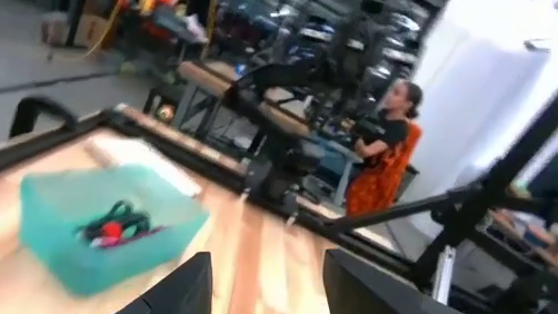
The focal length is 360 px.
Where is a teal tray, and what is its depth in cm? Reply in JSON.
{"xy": [67, 198], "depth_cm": 40.0}
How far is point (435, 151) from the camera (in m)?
4.334
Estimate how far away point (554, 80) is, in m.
3.638
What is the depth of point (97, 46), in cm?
429.4
